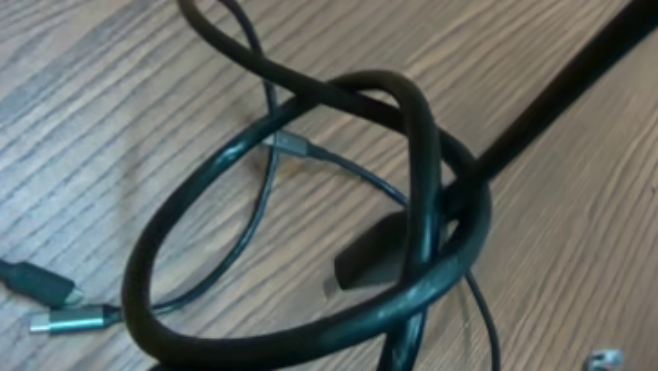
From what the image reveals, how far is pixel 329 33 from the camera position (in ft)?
1.18

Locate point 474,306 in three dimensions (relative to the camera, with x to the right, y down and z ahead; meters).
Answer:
(0.089, 0.074, 0.349)

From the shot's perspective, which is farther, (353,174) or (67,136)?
(353,174)

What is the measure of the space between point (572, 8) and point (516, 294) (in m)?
0.25

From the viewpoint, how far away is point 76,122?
0.29m

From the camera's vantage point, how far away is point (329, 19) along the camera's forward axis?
36.2 cm

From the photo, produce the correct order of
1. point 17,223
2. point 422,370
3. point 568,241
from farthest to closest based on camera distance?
1. point 568,241
2. point 422,370
3. point 17,223

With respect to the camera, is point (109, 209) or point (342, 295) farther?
point (342, 295)

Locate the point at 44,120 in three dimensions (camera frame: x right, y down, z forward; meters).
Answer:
(-0.128, -0.030, 0.282)

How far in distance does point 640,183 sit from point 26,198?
1.363 ft

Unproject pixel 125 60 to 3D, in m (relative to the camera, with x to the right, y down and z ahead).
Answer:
(-0.100, -0.062, 0.305)

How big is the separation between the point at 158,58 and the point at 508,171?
0.23 meters

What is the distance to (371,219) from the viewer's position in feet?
1.10

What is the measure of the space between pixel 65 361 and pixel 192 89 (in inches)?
5.54

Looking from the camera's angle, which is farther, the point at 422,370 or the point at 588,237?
the point at 588,237

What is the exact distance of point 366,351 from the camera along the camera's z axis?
315 mm

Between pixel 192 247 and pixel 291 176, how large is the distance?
0.214 ft

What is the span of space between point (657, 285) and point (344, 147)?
0.883 ft

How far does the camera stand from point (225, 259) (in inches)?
11.67

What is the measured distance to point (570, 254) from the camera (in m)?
0.39

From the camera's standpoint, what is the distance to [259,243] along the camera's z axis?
0.31 m

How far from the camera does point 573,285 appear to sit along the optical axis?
0.39 meters

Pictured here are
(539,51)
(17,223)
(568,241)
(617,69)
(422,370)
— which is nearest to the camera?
(17,223)
